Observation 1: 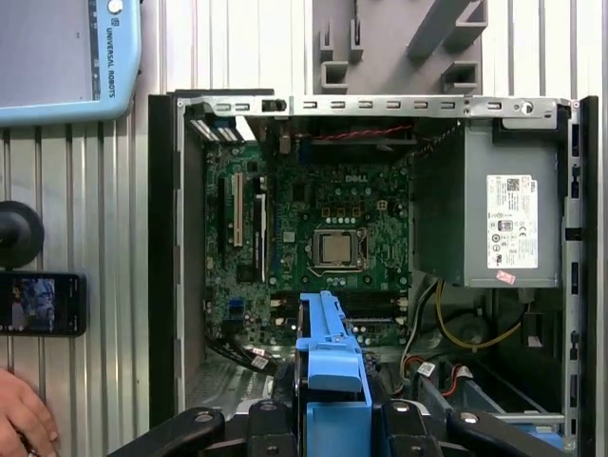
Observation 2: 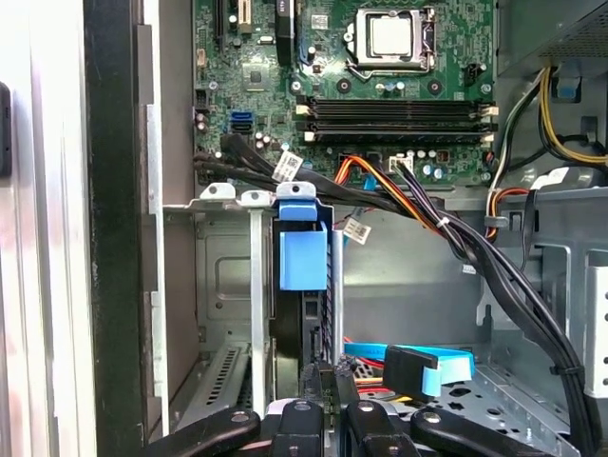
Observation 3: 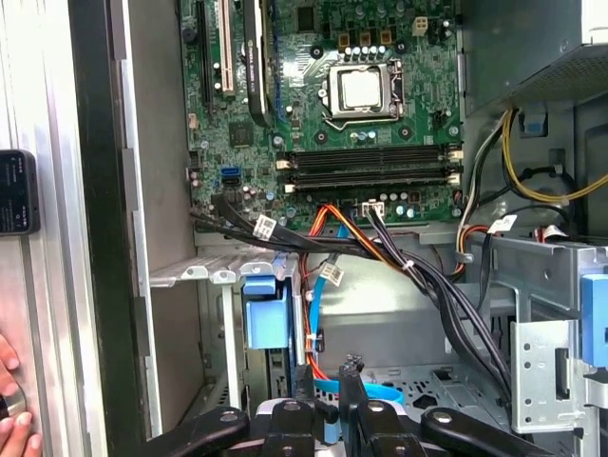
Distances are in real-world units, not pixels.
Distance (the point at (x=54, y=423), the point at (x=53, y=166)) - 0.26 meters
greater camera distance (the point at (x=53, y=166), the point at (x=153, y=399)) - The point at (x=53, y=166)
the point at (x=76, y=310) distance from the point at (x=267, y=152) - 0.25 meters
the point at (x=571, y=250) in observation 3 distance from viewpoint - 0.20 meters
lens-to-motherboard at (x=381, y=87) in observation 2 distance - 0.30 meters
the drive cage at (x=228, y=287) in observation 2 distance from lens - 0.32 meters
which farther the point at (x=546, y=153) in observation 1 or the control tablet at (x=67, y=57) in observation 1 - The control tablet at (x=67, y=57) in observation 1
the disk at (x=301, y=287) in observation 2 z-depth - 0.17 meters
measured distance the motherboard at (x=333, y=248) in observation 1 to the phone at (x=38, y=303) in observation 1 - 0.37 meters
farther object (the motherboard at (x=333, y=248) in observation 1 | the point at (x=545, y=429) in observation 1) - The motherboard at (x=333, y=248) in observation 1
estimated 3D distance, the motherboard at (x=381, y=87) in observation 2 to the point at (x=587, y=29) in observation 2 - 0.14 meters
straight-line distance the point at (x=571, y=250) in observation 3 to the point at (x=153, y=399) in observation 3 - 0.24 meters
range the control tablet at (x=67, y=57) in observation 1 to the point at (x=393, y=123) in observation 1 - 0.40 meters
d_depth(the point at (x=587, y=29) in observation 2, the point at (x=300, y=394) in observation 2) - 0.08 meters
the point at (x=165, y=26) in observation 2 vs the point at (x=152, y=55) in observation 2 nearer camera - The point at (x=152, y=55) in observation 2
